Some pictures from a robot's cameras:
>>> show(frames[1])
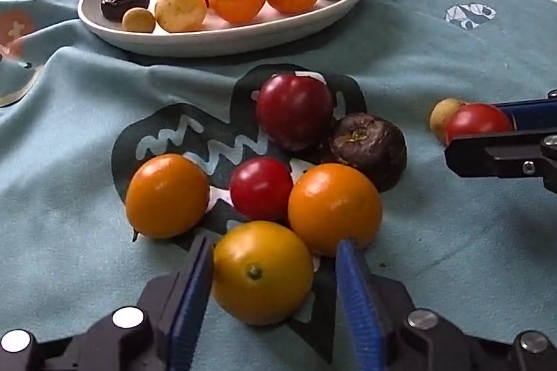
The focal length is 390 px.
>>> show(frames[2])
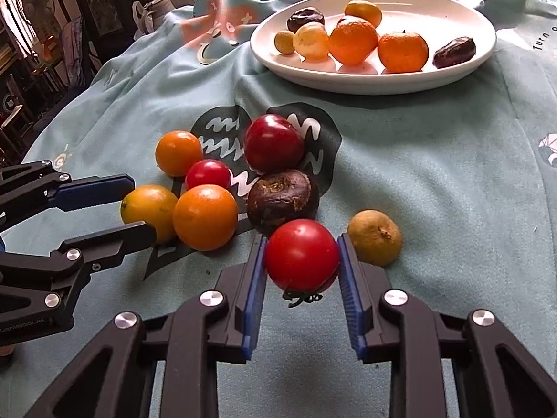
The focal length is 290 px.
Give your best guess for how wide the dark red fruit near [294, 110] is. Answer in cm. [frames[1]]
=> approx. 3.9 centimeters
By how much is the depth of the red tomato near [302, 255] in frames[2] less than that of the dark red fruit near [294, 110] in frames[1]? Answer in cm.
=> 8.2 centimeters
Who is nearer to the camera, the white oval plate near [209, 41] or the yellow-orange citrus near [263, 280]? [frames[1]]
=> the yellow-orange citrus
